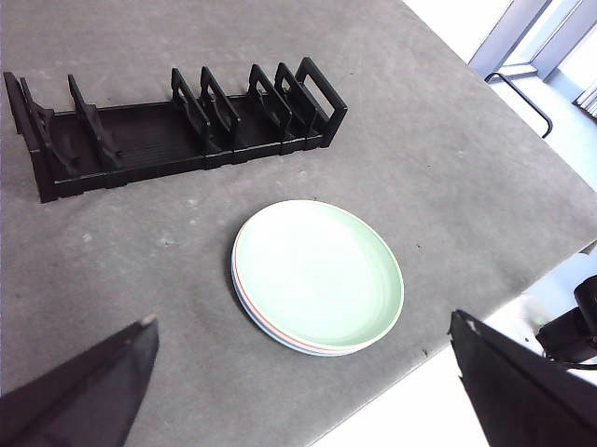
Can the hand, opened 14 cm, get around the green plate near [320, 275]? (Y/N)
N
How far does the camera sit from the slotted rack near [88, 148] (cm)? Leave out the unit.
50.6
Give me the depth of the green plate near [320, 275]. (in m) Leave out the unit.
0.522
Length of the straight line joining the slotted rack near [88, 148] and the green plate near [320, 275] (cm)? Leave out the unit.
31.7
